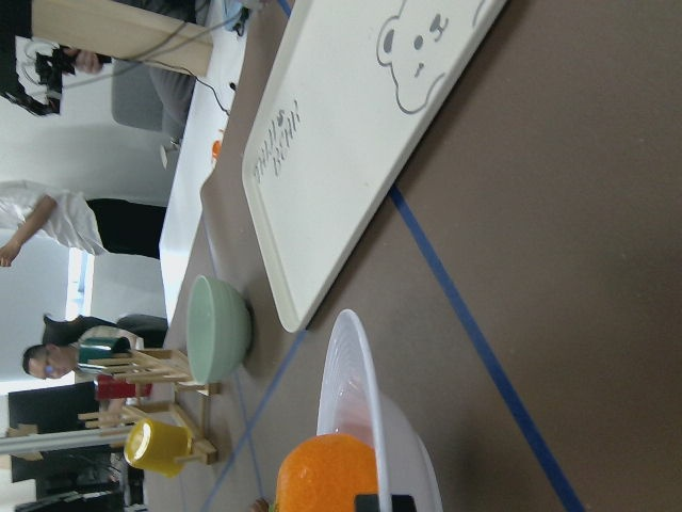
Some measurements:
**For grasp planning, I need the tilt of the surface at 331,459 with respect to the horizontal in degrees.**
71

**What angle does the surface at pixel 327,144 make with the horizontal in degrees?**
0

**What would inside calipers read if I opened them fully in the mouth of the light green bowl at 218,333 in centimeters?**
12.7

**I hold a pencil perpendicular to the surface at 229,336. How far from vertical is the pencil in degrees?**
69

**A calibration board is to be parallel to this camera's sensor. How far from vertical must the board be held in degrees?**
30

